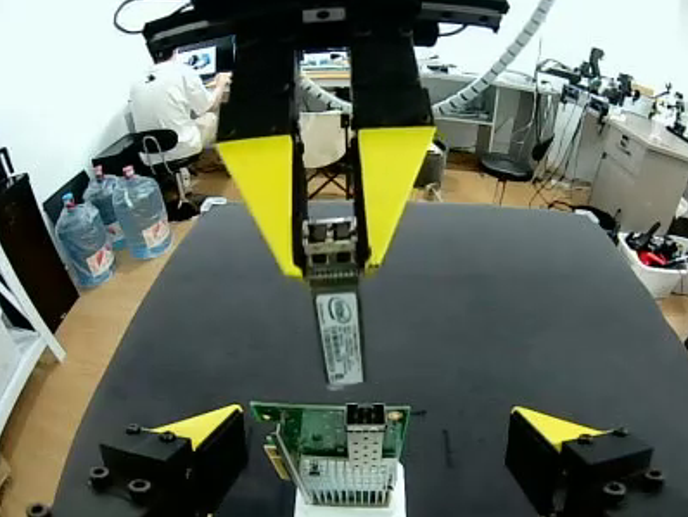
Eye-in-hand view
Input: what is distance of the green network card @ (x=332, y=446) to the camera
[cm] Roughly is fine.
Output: Estimated at 16 centimetres.
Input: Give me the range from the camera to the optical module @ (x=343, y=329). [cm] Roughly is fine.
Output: Close to 10 centimetres.
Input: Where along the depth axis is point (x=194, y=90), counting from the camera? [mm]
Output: Around 1906 millimetres.
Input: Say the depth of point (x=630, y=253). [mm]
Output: It's roughly 1389 millimetres from the lens.
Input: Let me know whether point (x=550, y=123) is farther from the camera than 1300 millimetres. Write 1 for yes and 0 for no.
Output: 1
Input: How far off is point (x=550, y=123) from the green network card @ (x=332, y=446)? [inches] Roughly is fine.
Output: Roughly 104 inches in a straight line.
